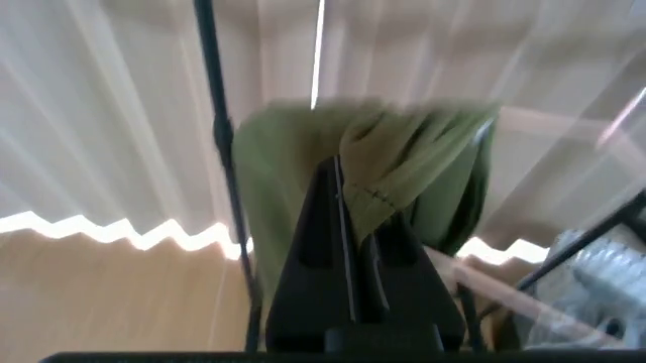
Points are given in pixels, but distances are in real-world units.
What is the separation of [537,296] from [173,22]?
1.040 meters

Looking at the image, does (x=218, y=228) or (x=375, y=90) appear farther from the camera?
(x=218, y=228)

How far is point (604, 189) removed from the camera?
3.152 ft

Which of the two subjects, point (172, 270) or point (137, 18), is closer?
point (137, 18)

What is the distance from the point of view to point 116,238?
1.192m

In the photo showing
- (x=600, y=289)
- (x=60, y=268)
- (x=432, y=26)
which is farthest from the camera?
(x=60, y=268)

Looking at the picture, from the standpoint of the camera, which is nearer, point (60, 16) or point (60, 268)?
point (60, 16)

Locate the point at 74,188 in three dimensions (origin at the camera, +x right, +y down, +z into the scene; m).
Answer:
(-0.750, 0.014, 1.001)

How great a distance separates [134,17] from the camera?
1.976 ft

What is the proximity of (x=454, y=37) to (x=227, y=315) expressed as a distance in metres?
0.997

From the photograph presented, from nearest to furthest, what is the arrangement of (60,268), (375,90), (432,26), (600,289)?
(432,26) < (375,90) < (600,289) < (60,268)

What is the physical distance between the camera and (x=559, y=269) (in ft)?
2.583

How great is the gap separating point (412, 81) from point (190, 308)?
3.116ft

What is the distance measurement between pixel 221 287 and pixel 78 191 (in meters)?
0.538

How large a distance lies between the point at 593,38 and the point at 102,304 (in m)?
1.450

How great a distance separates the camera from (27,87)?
28.66 inches

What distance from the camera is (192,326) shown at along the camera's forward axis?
1039mm

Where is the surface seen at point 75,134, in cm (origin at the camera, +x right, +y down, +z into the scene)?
(-61.7, -12.3, 82.7)

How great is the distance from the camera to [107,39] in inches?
25.36

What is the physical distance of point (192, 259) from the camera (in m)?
1.168

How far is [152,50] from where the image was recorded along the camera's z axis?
2.136 ft

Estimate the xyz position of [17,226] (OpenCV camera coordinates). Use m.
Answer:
(-1.097, 0.155, 1.193)

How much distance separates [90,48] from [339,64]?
50.5 centimetres
